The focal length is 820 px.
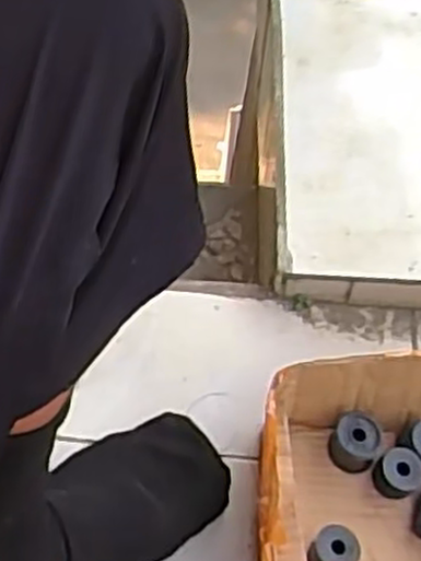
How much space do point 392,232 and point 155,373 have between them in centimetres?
26.2

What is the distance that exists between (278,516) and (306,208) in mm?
322

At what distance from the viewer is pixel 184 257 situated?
0.497 metres

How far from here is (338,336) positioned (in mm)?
809

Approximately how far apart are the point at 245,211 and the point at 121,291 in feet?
2.045

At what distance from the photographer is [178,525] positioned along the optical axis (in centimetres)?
68.6

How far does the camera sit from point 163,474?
27.44 inches

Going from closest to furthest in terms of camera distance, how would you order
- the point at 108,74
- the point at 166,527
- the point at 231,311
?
the point at 108,74, the point at 166,527, the point at 231,311

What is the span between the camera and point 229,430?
2.486ft

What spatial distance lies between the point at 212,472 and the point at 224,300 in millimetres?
175

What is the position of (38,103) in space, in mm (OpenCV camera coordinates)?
(-72, -74, 332)

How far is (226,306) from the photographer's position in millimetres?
817

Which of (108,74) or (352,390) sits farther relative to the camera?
(352,390)

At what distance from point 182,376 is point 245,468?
10.3 cm

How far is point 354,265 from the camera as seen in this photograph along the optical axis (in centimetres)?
79.1

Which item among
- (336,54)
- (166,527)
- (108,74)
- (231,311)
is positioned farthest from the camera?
(336,54)

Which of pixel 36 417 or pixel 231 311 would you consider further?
pixel 231 311

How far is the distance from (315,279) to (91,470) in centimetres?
27.2

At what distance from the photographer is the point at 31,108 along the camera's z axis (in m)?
0.331

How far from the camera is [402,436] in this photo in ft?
2.337

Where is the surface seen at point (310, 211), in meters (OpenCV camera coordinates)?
(0.096, -0.069, 0.813)

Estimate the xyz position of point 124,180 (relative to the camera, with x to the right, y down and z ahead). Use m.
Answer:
(-0.040, -0.046, 0.377)
